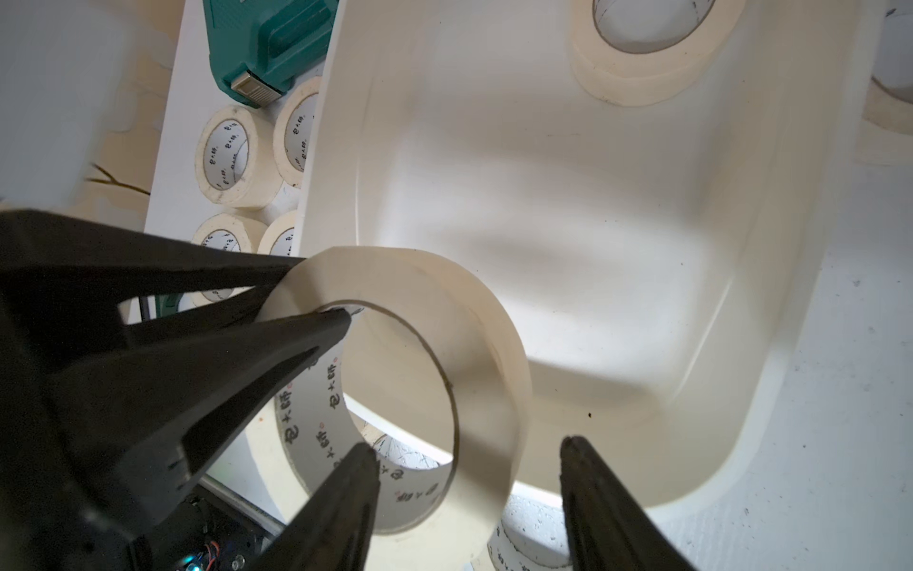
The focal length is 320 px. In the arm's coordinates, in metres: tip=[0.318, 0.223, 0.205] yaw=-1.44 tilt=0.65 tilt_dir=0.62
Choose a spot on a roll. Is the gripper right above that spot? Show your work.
Roll: pixel (236, 191)
Going straight down, the gripper lands at: (466, 458)
Gap right in the image ~ -0.332 m
Gap up in the image ~ 0.170 m
Image right, in the arm's axes = (cos(yaw), sin(yaw)) = (cos(-1.44), sin(-1.44)) = (0.130, -0.991)
Image up, in the arm's axes = (-sin(yaw), cos(yaw)) = (0.991, 0.130)
Move = gap right * image right + gap up * image up = -0.332 * (0.130, -0.991) + 0.170 * (0.991, 0.130) = (0.125, 0.351) m
New position = tip + move = (0.318, 0.223) + (0.125, 0.351) = (0.443, 0.574) m
Length of the move = sqrt(0.125**2 + 0.351**2) = 0.373 m
Lined up (within 0.02 m)? 0.373 >= 0.02, so no
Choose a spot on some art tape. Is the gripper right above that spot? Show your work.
Art tape: pixel (299, 112)
Going straight down, the gripper lands at: (466, 458)
Gap right in the image ~ -0.244 m
Gap up in the image ~ 0.243 m
Image right, in the arm's axes = (cos(yaw), sin(yaw)) = (cos(-1.44), sin(-1.44)) = (0.130, -0.991)
Image up, in the arm's axes = (-sin(yaw), cos(yaw)) = (0.991, 0.130)
Move = gap right * image right + gap up * image up = -0.244 * (0.130, -0.991) + 0.243 * (0.991, 0.130) = (0.209, 0.273) m
New position = tip + move = (0.318, 0.223) + (0.209, 0.273) = (0.527, 0.496) m
Length of the move = sqrt(0.209**2 + 0.273**2) = 0.344 m
Lined up (within 0.02 m)? 0.344 >= 0.02, so no
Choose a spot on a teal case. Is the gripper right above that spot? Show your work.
Teal case: pixel (267, 36)
Going straight down, the gripper lands at: (466, 458)
Gap right in the image ~ -0.279 m
Gap up in the image ~ 0.321 m
Image right, in the arm's axes = (cos(yaw), sin(yaw)) = (cos(-1.44), sin(-1.44)) = (0.130, -0.991)
Image up, in the arm's axes = (-sin(yaw), cos(yaw)) = (0.991, 0.130)
Move = gap right * image right + gap up * image up = -0.279 * (0.130, -0.991) + 0.321 * (0.991, 0.130) = (0.282, 0.318) m
New position = tip + move = (0.318, 0.223) + (0.282, 0.318) = (0.600, 0.541) m
Length of the move = sqrt(0.282**2 + 0.318**2) = 0.425 m
Lined up (within 0.02 m)? 0.425 >= 0.02, so no
